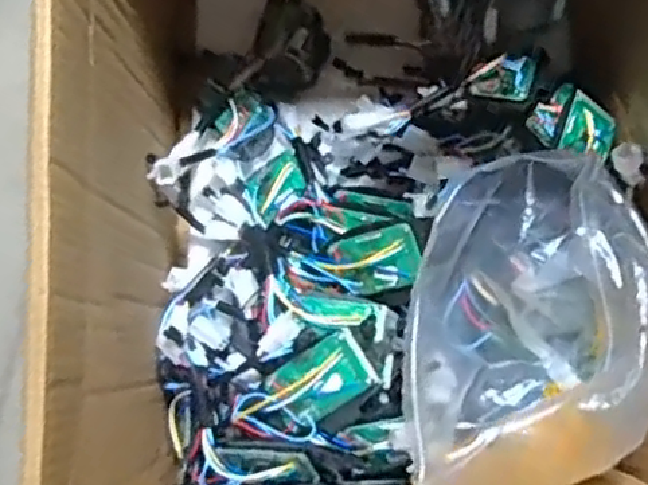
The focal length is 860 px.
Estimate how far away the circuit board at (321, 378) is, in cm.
68.3
